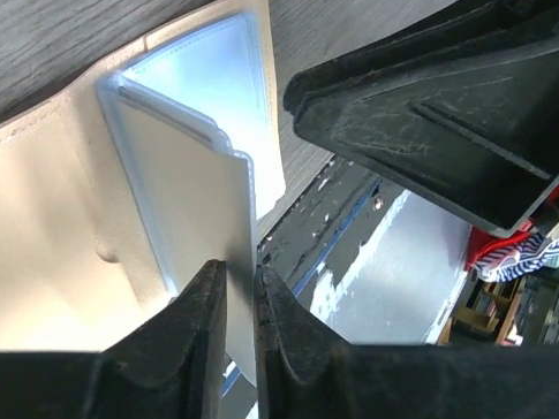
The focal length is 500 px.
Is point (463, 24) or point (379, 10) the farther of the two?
point (379, 10)

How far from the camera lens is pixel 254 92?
0.221 m

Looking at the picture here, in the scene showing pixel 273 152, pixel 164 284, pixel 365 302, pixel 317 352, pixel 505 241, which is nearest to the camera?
pixel 317 352

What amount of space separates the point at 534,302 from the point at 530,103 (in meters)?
4.748

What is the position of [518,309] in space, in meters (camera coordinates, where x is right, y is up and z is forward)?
(1.869, -0.785, 4.040)

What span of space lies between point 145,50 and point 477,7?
0.361 ft

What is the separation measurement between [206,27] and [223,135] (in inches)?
2.98

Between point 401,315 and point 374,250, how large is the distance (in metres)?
0.186

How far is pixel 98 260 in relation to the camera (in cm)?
17.4

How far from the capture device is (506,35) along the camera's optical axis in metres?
0.146

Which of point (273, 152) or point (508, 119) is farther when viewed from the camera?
point (273, 152)

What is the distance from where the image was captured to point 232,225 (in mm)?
135

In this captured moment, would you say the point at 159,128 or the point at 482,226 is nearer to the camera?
the point at 159,128

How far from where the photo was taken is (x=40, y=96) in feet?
0.450

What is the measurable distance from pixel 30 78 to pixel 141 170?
0.043 meters

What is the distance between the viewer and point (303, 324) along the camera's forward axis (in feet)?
0.309

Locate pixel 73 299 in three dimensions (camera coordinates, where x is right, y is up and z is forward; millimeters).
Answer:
(-72, -32, 169)

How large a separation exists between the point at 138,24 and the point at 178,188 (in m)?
0.058

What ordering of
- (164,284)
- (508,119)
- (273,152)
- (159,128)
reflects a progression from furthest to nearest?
(273,152) > (164,284) > (508,119) > (159,128)

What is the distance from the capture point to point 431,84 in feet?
0.492

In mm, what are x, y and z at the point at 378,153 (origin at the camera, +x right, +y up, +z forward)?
(31, 18, 162)

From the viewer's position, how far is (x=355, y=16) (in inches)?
11.15

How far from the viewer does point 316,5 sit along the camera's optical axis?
246mm
